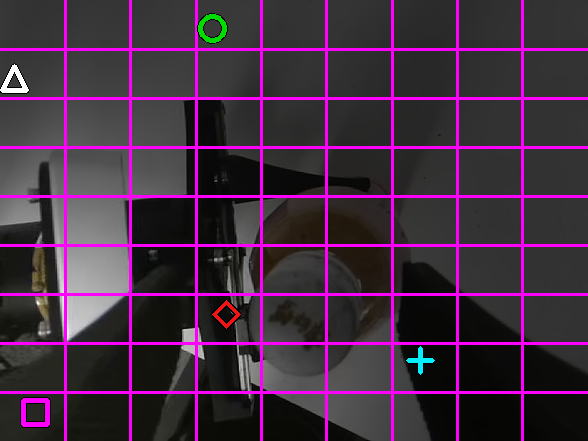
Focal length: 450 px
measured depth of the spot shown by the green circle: 33 centimetres
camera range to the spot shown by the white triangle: 37 centimetres
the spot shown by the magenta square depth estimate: 6 centimetres
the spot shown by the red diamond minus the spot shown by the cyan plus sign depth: 12 centimetres
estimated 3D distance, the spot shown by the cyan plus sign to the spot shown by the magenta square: 8 centimetres
